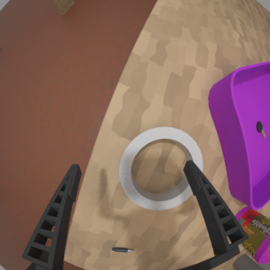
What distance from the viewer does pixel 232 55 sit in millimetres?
172

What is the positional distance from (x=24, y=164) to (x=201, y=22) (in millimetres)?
1366

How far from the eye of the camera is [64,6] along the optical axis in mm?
772

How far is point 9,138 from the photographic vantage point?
83.1 centimetres

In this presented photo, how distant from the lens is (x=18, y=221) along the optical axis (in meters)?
0.82

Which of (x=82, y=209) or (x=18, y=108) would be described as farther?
(x=18, y=108)

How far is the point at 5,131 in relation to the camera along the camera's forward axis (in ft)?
2.72

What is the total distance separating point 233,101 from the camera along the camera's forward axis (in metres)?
0.12

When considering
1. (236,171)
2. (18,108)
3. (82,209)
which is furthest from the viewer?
(18,108)

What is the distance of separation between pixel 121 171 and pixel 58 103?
93.6 centimetres

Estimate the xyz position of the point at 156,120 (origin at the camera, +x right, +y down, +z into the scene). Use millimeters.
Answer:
(27, -18, 168)

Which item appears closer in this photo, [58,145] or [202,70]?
[202,70]

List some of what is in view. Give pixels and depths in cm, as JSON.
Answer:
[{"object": "plug", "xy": [122, 250], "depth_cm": 15.7}, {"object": "bin", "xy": [259, 145], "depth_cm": 16.8}, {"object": "key", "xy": [260, 128], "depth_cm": 16.5}]

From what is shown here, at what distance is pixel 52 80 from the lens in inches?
33.26

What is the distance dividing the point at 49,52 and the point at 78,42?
294 mm

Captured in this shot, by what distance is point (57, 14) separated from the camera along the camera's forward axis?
0.85 metres

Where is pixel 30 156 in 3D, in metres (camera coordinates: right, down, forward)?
(-0.859, 0.182, 0.834)

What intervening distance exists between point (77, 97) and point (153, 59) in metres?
0.82
